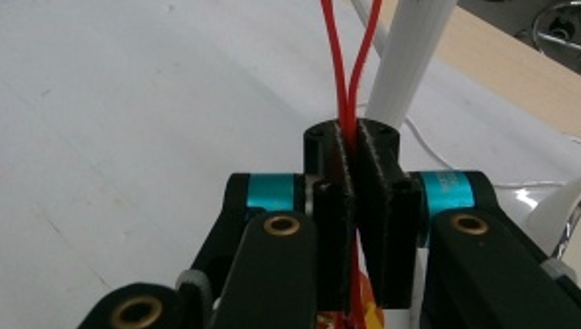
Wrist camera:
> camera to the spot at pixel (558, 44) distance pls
~1031 mm
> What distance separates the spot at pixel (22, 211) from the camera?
~231 mm
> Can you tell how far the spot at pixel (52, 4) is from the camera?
~301 mm
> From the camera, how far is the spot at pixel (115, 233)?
~226 mm
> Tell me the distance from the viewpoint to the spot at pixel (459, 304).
~62 mm
